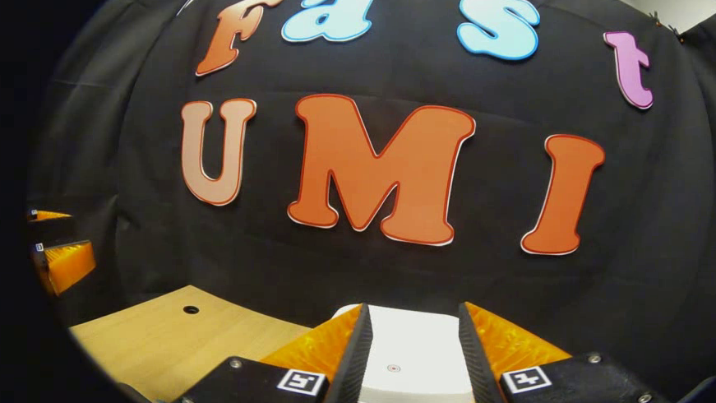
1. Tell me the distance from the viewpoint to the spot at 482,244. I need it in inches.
18.2 in
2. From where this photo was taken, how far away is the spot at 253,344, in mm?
516 mm
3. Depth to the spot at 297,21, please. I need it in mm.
447 mm
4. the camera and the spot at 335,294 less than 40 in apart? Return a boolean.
true
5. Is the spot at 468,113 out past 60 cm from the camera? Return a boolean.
false
